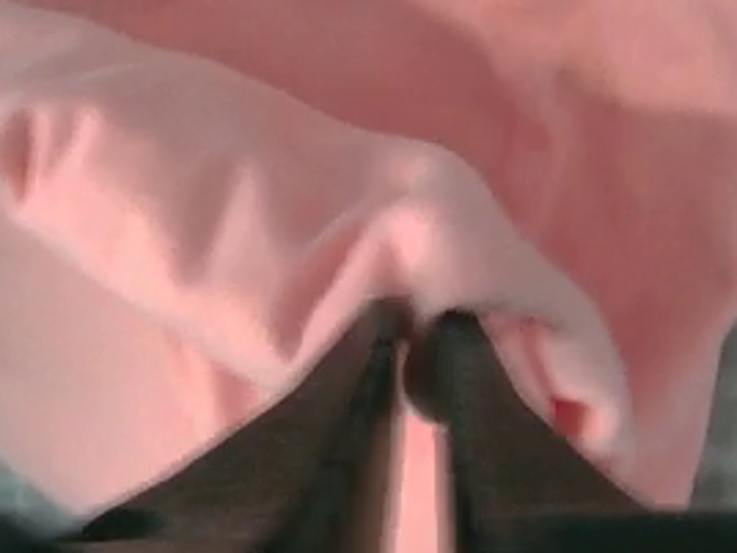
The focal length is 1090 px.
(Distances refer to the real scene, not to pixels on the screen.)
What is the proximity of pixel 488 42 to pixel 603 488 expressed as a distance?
15.6 cm

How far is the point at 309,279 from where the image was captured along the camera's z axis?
0.156 meters

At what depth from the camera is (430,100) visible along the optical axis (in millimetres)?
235

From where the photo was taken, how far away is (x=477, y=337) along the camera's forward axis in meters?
0.126

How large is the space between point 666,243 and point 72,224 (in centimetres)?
11.2

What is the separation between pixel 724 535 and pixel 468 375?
7.9 cm

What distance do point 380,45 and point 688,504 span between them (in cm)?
12.7

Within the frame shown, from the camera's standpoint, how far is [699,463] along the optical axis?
245 mm

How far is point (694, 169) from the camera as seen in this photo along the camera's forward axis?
8.10 inches

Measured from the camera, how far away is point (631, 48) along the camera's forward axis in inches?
8.06

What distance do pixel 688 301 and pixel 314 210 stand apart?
8.8 centimetres

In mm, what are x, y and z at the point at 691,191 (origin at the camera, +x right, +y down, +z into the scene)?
(63, -17, 207)

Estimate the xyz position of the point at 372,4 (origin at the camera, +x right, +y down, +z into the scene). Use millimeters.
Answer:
(1, -61, 239)

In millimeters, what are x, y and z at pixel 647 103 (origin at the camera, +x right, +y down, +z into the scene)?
(55, -34, 207)

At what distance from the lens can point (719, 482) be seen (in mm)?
244

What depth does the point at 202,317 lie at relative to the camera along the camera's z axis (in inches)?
6.37

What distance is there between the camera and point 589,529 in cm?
3.4

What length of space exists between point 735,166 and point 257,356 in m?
0.101
